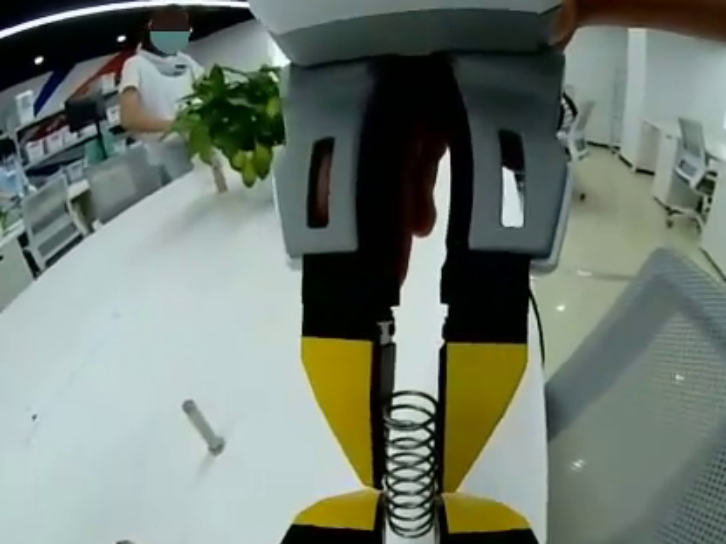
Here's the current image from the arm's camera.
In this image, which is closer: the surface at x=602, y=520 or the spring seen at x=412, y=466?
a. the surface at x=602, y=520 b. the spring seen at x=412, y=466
b

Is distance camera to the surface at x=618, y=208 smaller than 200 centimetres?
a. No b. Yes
a

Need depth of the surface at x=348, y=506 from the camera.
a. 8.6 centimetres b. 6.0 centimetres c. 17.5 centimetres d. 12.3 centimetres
a

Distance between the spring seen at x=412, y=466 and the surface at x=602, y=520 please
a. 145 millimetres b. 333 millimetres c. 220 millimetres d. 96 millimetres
c

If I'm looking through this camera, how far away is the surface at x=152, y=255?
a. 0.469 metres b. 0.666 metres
b

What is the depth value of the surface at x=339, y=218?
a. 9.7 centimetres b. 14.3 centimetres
a

